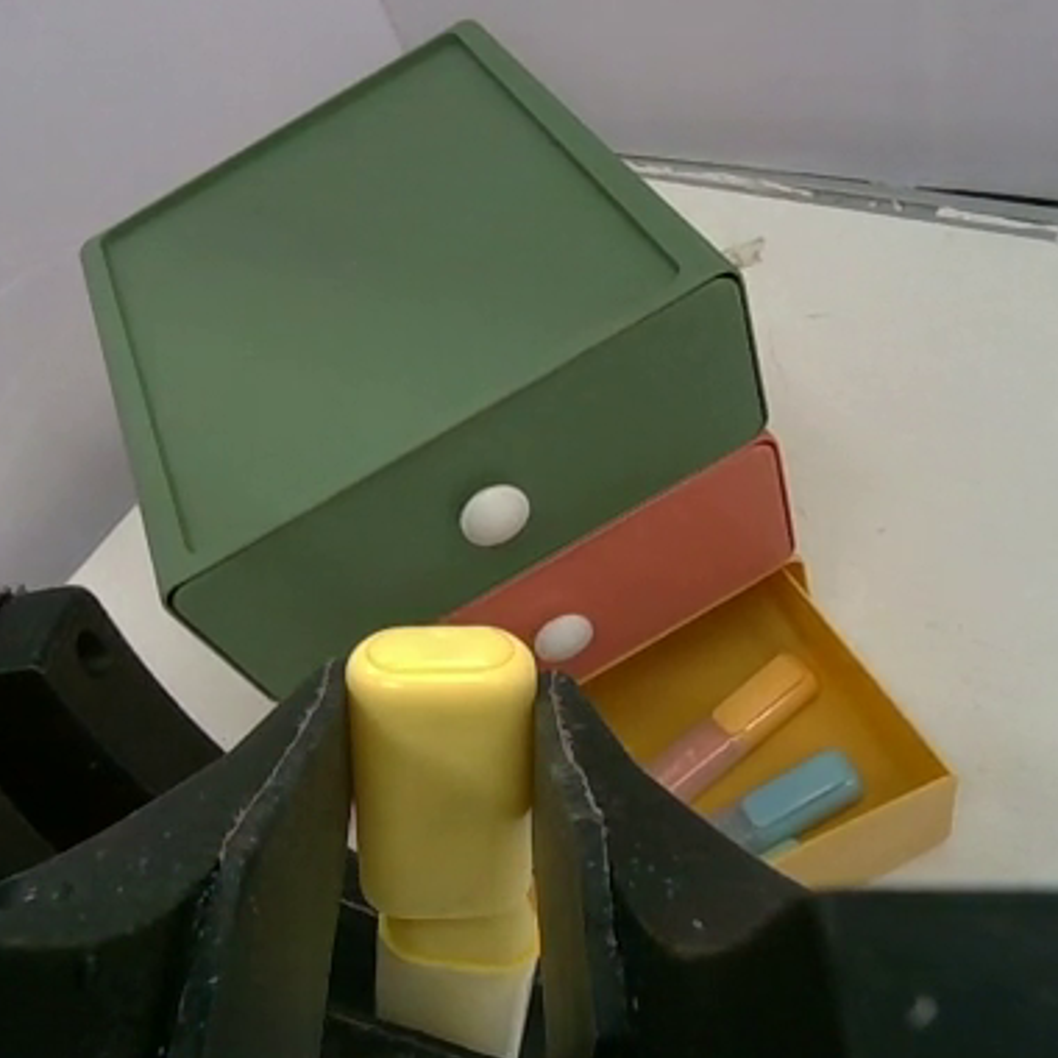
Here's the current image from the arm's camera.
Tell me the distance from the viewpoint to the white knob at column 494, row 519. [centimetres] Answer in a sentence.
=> The white knob at column 494, row 519 sits 32.2 centimetres from the camera.
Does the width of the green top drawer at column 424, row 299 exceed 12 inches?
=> Nope
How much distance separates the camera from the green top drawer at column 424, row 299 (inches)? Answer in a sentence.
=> The z-distance from the camera to the green top drawer at column 424, row 299 is 13.5 inches.
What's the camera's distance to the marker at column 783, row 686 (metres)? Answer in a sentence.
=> In this image, the depth of the marker at column 783, row 686 is roughly 0.440 metres.
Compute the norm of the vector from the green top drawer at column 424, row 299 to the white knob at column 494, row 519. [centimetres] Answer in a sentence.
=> The straight-line distance between the green top drawer at column 424, row 299 and the white knob at column 494, row 519 is 7.6 centimetres.
